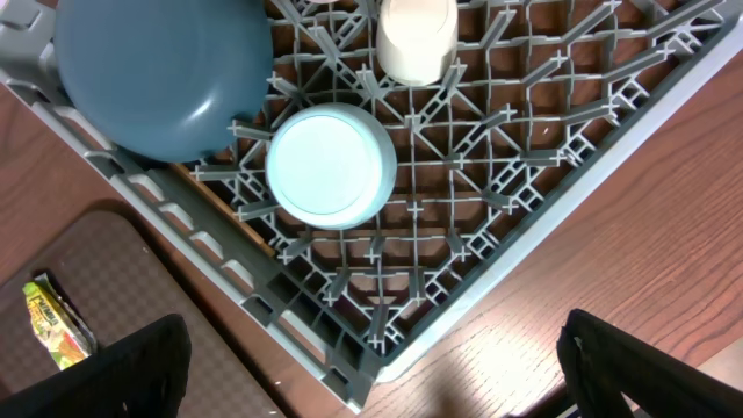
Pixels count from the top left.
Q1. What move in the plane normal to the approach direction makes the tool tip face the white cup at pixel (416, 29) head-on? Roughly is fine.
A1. Right: 34 millimetres, then up: 76 millimetres.

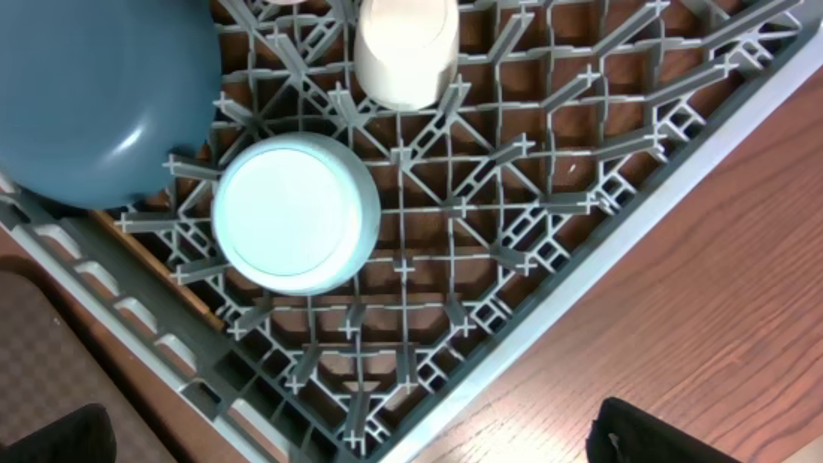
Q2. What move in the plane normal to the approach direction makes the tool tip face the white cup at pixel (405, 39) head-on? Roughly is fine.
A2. Right: 34 millimetres, then up: 75 millimetres.

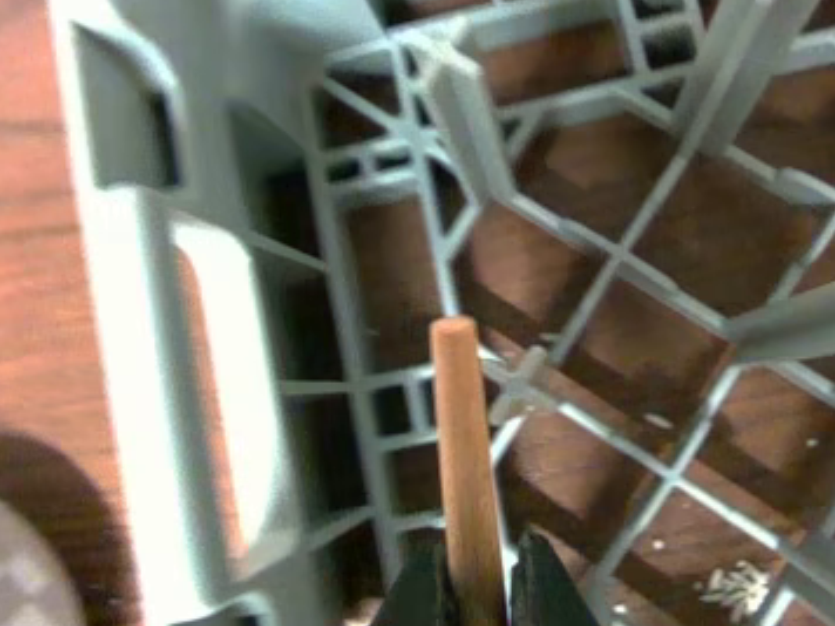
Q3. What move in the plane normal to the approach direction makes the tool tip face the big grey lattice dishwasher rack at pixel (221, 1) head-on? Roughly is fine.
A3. Left: 52 millimetres, then up: 67 millimetres.

